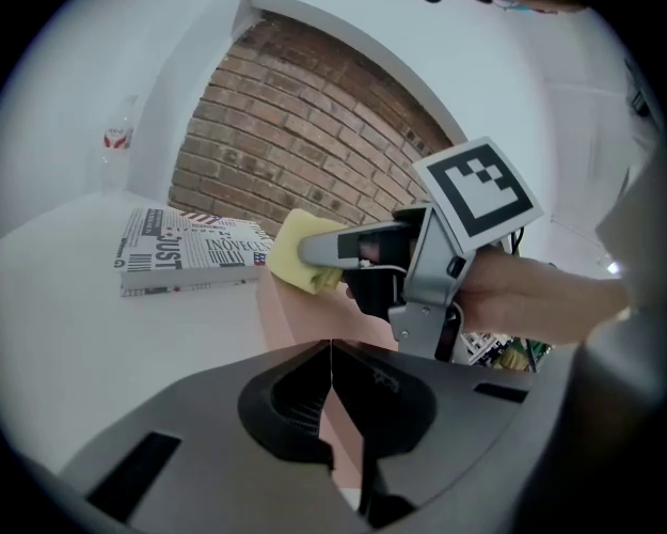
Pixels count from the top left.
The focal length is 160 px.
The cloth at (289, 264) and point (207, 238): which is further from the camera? Point (207, 238) is the more distant one.
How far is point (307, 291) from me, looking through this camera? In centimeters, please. Roughly 16.4 centimeters.
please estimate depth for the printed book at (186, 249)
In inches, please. Estimated at 6.5 inches.
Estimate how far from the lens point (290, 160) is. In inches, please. Looks like 18.2 inches.
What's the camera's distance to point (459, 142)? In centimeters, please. 47.5 centimeters.
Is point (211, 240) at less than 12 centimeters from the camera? no
